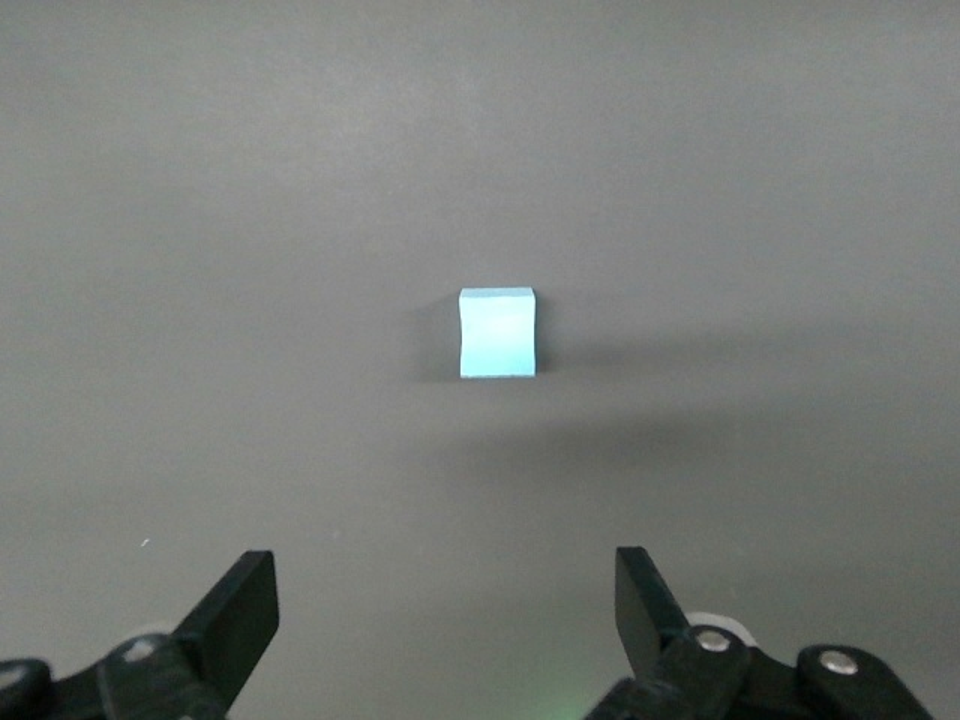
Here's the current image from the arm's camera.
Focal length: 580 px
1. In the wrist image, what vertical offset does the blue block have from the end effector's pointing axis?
up: 7.6 centimetres
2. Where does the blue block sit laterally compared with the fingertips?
right: 2.0 centimetres
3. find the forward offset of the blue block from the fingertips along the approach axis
27.9 centimetres
